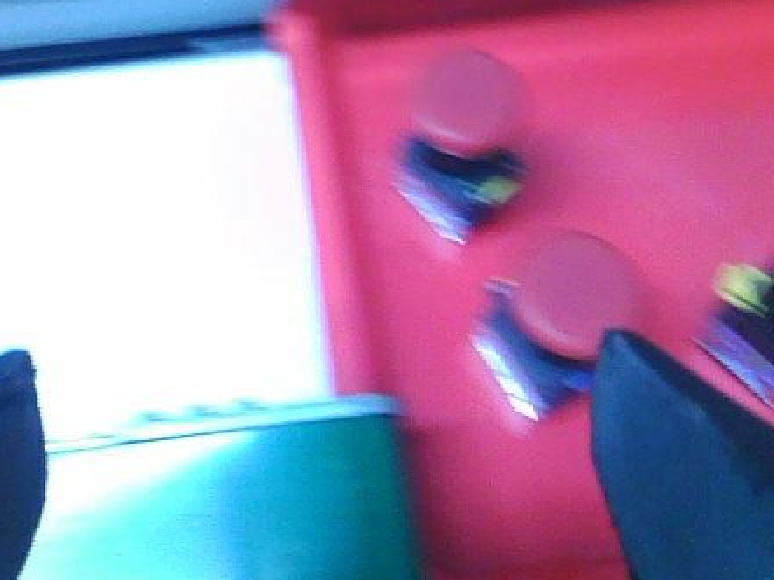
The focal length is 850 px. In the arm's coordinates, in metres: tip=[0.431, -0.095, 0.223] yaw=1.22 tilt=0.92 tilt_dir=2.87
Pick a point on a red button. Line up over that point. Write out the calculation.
Red button: pixel (579, 292)
Going straight down, the gripper lands at: (382, 555)
Error right in the picture ~ 0.062 m
Error up in the picture ~ 0.066 m
Picture right, in the arm's axes = (cos(yaw), sin(yaw)) = (cos(1.22), sin(1.22)) = (0.344, 0.939)
Picture up, in the arm's axes = (-sin(yaw), cos(yaw)) = (-0.939, 0.344)
Move = error right * picture right + error up * picture up = 0.062 * (0.344, 0.939) + 0.066 * (-0.939, 0.344) = (-0.041, 0.081) m
Goal = tip + move = (0.431, -0.095) + (-0.041, 0.081) = (0.390, -0.014) m
Length of the move = sqrt((-0.041)**2 + 0.081**2) = 0.091 m
Lined up before the move (within 0.02 m)? 0.091 >= 0.02, so no
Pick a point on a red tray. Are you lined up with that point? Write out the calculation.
Red tray: pixel (697, 65)
Going straight down, the gripper lands at: (382, 555)
Error right in the picture ~ 0.145 m
Error up in the picture ~ 0.196 m
Picture right, in the arm's axes = (cos(yaw), sin(yaw)) = (cos(1.22), sin(1.22)) = (0.344, 0.939)
Picture up, in the arm's axes = (-sin(yaw), cos(yaw)) = (-0.939, 0.344)
Move = error right * picture right + error up * picture up = 0.145 * (0.344, 0.939) + 0.196 * (-0.939, 0.344) = (-0.134, 0.204) m
Goal = tip + move = (0.431, -0.095) + (-0.134, 0.204) = (0.297, 0.109) m
Length of the move = sqrt((-0.134)**2 + 0.204**2) = 0.244 m
Lined up (within 0.02 m)? 0.244 >= 0.02, so no
